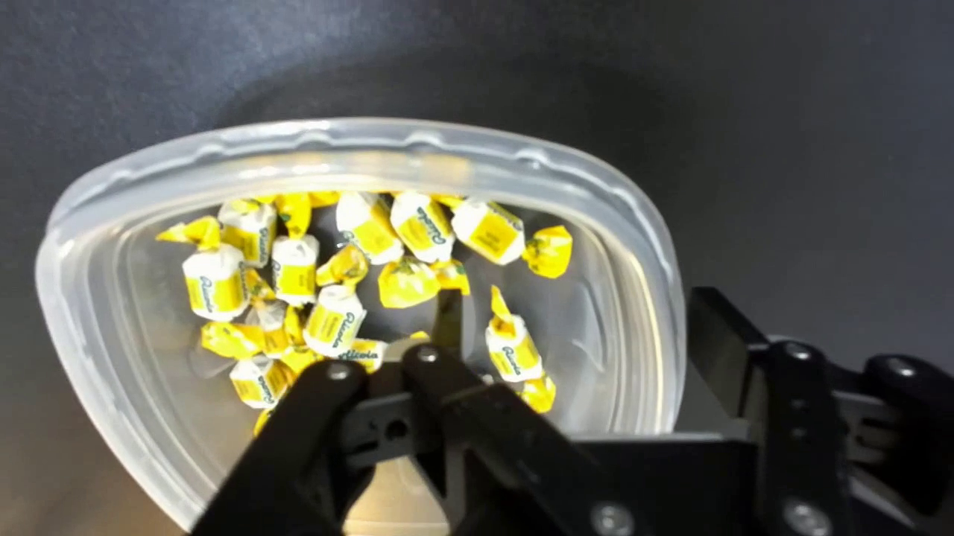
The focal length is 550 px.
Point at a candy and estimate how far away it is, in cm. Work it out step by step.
Position in the image: (213, 274)
Edge pixels: (188, 223), (234, 317)
Span in pixels = √((234 - 188)² + (317 - 223)²) = 105 px
Physical span ≈ 3.3 cm
Depth = focal length × physical span / span in pixels = 550 × 3.3 / 105 = 17.3 cm
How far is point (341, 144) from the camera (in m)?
0.12
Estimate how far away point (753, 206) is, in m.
0.18
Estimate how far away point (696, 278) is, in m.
0.20
